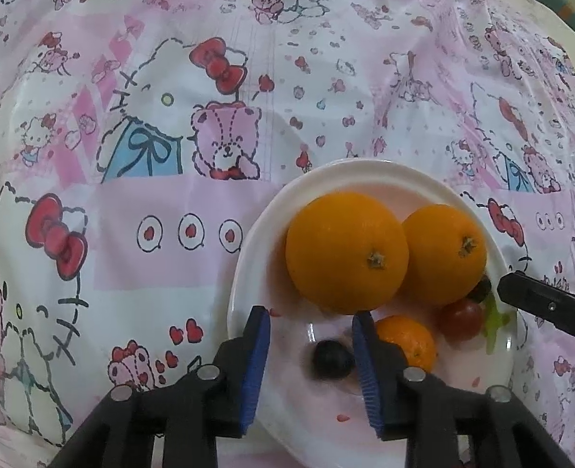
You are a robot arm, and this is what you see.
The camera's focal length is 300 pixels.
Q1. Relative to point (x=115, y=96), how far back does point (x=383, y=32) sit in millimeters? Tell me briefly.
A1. Roughly 73 mm.

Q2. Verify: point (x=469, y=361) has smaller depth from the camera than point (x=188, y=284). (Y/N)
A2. N

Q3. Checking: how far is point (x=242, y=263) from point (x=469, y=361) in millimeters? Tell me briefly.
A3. My estimate is 169 mm.

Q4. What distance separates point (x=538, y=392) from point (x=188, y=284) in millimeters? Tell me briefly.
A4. I get 283 mm.

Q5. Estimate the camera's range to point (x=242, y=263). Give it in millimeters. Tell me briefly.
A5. Maybe 140 mm.

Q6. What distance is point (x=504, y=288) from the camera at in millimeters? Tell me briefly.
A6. It's roughly 144 mm from the lens.

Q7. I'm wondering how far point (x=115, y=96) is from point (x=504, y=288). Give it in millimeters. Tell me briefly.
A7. About 280 mm, straight-line.

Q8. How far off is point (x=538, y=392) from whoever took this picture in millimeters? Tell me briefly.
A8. Roughly 155 mm from the viewpoint.

